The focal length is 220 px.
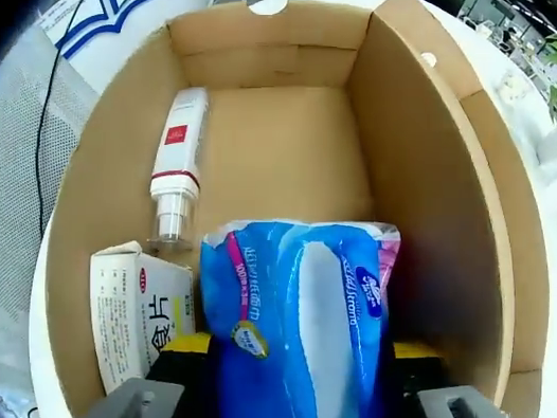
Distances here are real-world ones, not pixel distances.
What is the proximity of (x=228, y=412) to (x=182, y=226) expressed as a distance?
9.9 centimetres

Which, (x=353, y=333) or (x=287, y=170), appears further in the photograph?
(x=287, y=170)

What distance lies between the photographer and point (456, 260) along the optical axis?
6.3 centimetres

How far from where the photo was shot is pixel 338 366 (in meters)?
0.06

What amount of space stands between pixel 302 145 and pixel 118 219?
0.13 metres

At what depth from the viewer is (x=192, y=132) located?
0.13 meters

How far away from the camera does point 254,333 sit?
69mm

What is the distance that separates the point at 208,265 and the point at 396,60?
0.15 metres

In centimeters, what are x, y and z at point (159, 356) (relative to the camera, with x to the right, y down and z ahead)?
(-5.2, 5.9, 6.9)

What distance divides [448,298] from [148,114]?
188 mm

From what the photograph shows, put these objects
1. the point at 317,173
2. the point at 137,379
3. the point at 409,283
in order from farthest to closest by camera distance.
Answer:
the point at 317,173, the point at 409,283, the point at 137,379

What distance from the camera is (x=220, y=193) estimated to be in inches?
5.71

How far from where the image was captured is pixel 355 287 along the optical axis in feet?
0.24

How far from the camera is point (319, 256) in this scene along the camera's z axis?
0.254 ft

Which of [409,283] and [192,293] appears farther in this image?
[192,293]

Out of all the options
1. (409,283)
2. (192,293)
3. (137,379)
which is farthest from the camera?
(192,293)

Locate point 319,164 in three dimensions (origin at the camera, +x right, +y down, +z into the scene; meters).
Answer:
(0.028, -0.032, 0.154)

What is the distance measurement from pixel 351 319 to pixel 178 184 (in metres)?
0.11

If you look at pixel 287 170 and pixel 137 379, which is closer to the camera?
pixel 137 379

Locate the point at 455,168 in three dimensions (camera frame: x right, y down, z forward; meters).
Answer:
(0.068, -0.018, 0.066)

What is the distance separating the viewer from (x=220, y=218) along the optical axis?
0.456ft

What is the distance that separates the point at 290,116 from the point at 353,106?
2.16 inches

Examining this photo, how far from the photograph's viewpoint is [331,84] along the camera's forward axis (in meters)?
0.18
